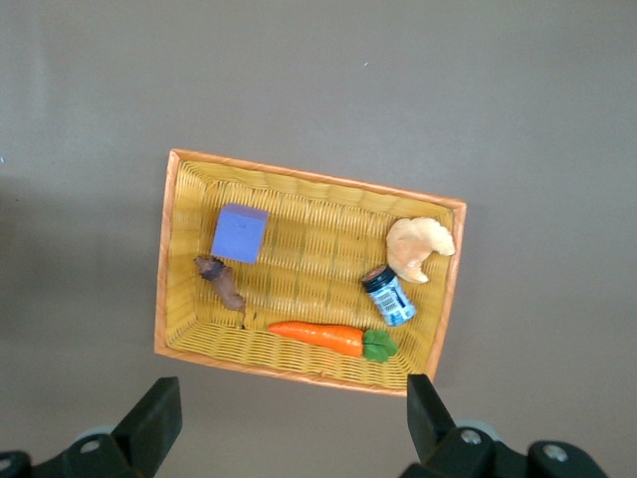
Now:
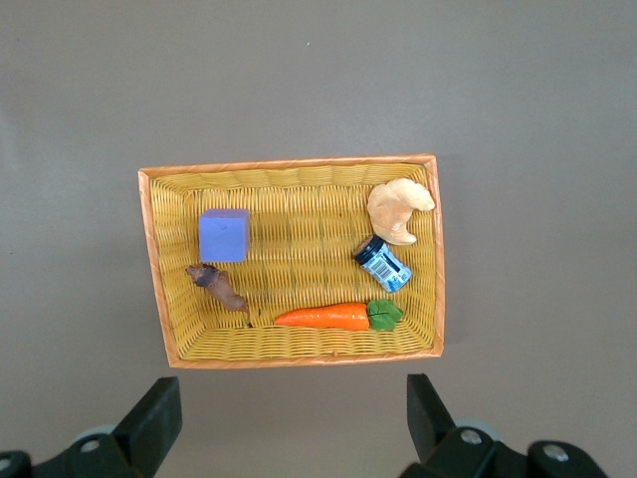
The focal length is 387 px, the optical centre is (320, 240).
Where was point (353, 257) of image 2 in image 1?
[361, 282]
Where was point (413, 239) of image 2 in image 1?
[425, 279]
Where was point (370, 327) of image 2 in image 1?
[362, 355]
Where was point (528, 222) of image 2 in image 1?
[536, 286]
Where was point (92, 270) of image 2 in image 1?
[95, 235]
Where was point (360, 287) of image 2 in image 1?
[360, 313]
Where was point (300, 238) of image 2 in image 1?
[312, 252]
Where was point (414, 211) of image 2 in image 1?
[432, 252]
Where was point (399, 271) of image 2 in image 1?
[404, 307]
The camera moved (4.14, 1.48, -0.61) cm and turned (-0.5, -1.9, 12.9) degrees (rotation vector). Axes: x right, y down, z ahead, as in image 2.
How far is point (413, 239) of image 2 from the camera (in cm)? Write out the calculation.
In image 1: (425, 279)
Lens distortion: small
With the camera's turn undone = (425, 279) rotated by (0.5, 1.9, -12.9) degrees = (445, 250)
Shift in x = 445 - 413 = 32 px
Pixels from centre = 445 - 320 = 125 px
Depth = (focal length * move right - pixels from centre * move ahead) / shift = (387 * 4.14 - 125 * (-0.61)) / 32 = (1602.18 - (-76.25)) / 32 = 1678.43 / 32 = 52.5 cm
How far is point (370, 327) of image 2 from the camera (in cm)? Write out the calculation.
In image 1: (362, 355)
Lens distortion: small
With the camera's turn undone = (362, 355) rotated by (0.5, 1.9, -12.9) degrees = (399, 338)
Shift in x = 399 - 370 = 29 px
Pixels from centre = 399 - 320 = 79 px
Depth = (focal length * move right - pixels from centre * move ahead) / shift = (387 * 4.14 - 79 * (-0.61)) / 29 = (1602.18 - (-48.19)) / 29 = 1650.37 / 29 = 56.9 cm
